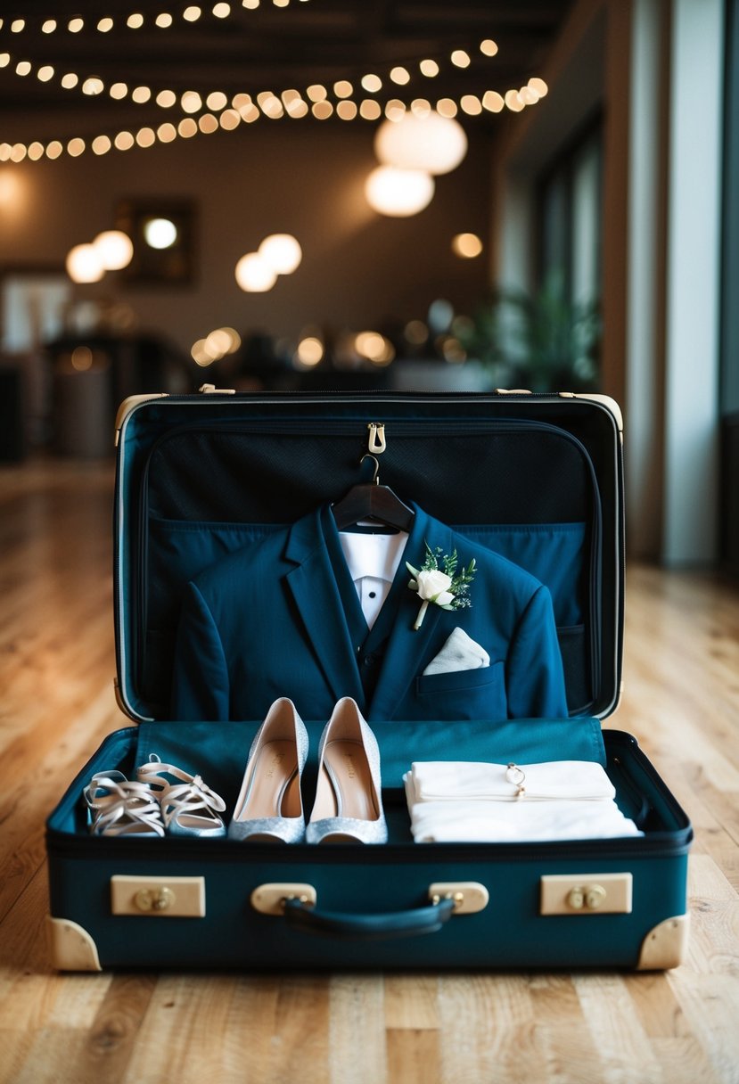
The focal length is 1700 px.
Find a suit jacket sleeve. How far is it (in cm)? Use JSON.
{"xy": [537, 663], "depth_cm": 216.3}
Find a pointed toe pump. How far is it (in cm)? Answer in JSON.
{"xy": [348, 783], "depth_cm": 199.6}
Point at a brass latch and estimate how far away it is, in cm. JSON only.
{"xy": [157, 897], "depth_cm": 178.1}
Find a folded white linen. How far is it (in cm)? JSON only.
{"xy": [517, 822], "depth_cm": 188.9}
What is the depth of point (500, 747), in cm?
206.9
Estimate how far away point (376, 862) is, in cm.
177.5
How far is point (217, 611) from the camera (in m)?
2.147
